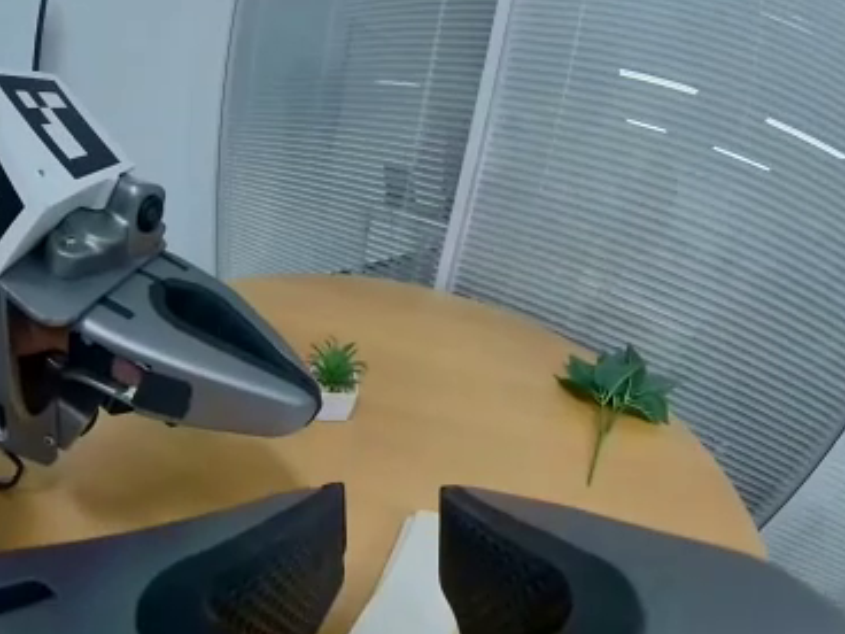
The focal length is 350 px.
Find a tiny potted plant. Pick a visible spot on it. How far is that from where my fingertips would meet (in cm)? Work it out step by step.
Where the fingertips would meet: at (366, 474), depth ≈ 10.7 cm
Tiny potted plant: at (334, 361), depth ≈ 37.8 cm
Ahead = object depth - fingertip depth = 37.8 - 10.7 = 27.1 cm
Right of the fingertips ≈ -5.3 cm
Down from the fingertips ≈ 0.3 cm
Distance = sqrt(ahead^2 + right^2 + down^2) = sqrt(27.1^2 + (-5.3)^2 + 0.3^2) = 27.6 cm
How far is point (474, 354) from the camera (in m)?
0.60
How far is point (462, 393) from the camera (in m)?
0.49
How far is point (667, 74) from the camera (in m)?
0.54
